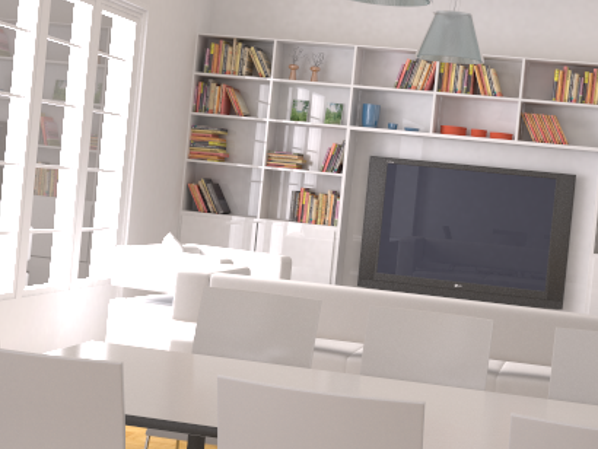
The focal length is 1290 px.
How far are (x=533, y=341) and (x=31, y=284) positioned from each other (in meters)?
3.42

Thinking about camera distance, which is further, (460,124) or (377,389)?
(460,124)

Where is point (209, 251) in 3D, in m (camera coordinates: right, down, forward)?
(-0.62, 0.19, 9.02)

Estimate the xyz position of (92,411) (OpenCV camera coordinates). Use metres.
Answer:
(-0.48, 0.43, 3.02)

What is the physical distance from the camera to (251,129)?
35.5 ft

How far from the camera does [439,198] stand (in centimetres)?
1037

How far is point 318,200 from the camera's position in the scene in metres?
10.5

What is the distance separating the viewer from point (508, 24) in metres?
10.4

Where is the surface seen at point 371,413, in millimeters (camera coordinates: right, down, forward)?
(158, 412, 2820)

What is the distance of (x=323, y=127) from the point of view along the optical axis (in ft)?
35.0

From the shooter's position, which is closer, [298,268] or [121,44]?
[121,44]

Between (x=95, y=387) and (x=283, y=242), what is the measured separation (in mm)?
7479

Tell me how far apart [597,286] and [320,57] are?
2924 millimetres

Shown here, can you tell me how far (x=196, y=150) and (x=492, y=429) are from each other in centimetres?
727

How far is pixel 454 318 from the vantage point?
4858mm

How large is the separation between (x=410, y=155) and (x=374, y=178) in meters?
0.35

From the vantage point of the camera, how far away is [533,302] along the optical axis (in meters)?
10.2

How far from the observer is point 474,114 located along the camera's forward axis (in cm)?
1038

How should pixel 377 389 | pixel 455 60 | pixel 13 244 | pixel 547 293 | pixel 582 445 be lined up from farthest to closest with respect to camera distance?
pixel 547 293, pixel 455 60, pixel 13 244, pixel 377 389, pixel 582 445

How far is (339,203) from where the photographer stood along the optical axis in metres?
10.4

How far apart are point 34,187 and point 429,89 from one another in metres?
3.61

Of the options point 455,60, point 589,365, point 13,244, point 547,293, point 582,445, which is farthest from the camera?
point 547,293

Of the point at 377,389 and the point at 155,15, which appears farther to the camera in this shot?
the point at 155,15
